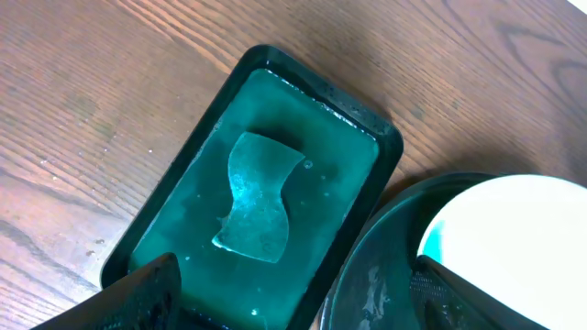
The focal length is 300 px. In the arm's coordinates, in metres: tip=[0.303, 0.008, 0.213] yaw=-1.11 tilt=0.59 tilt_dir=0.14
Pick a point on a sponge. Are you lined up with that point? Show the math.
Sponge: pixel (260, 198)
Where the gripper would land: (251, 220)
Offset right in the image: about 0.008 m
Offset up in the image: about 0.021 m
Image right, in the arm's axes = (cos(yaw), sin(yaw)) = (cos(-1.11), sin(-1.11)) = (0.445, -0.896)
Image up, in the arm's axes = (-sin(yaw), cos(yaw)) = (0.896, 0.445)
Move = offset right * image right + offset up * image up = 0.008 * (0.445, -0.896) + 0.021 * (0.896, 0.445) = (0.022, 0.002) m
New position = tip + move = (0.303, 0.008) + (0.022, 0.002) = (0.325, 0.010) m
Distance to move = sqrt(0.022^2 + 0.002^2) = 0.022 m
Lined up (within 0.02 m)? 0.022 >= 0.02, so no
